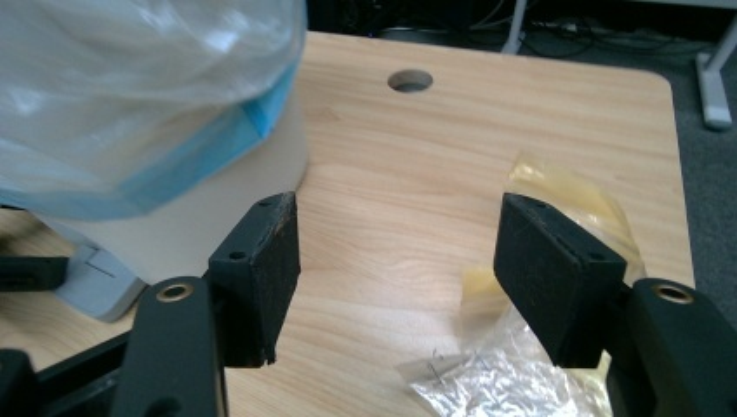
- What's the range from the camera to the liner bag at column 129, row 96?
[A] 0.070 meters
[B] 0.153 meters
- [B] 0.153 meters
- Any idea how far the surface at column 713, row 145 is from the liner bag at column 129, row 96?
[A] 2.646 meters
[B] 1.634 meters
- [B] 1.634 meters
- what is distance of the surface at column 54, row 143 to the camera
[A] 0.092 meters
[B] 0.149 meters
- [B] 0.149 meters
- Which of the surface at column 531, row 179 or the surface at column 713, row 145 is the shorter distance from the camera?
[A] the surface at column 713, row 145
[B] the surface at column 531, row 179
- [B] the surface at column 531, row 179
- Find the depth of the surface at column 332, row 197.
[A] 0.664 meters
[B] 0.308 meters
- [B] 0.308 meters
- The surface at column 336, row 207 vs the surface at column 273, row 390: is the first one farther from the camera?
[A] Yes
[B] No
- [A] Yes
